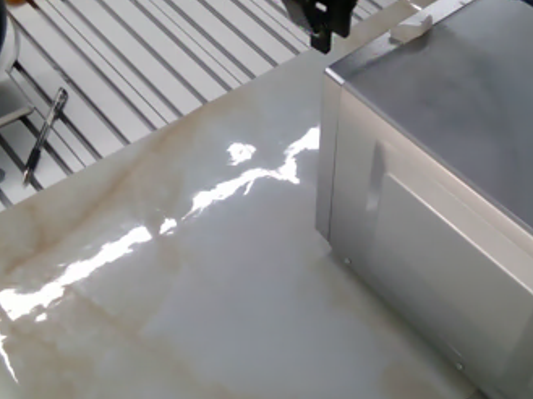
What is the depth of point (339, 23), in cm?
75.1
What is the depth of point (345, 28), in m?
0.749
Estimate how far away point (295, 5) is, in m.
0.665
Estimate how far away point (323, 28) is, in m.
0.714
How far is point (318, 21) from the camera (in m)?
0.689
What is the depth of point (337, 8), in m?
0.740
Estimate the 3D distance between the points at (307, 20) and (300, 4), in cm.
2.6
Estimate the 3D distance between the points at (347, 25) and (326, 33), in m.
0.038
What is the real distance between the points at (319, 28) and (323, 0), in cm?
3.0
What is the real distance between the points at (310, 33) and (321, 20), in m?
0.026
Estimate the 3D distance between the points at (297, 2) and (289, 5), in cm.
2.2
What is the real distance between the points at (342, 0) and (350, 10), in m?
0.012
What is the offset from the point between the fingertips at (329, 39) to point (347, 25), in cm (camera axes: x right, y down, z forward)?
1.8, -1.3, -0.7
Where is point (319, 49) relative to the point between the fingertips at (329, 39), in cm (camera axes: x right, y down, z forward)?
-1.0, 1.4, -2.1
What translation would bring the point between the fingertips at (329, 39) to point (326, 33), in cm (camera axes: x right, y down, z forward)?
-0.4, 0.2, -3.5
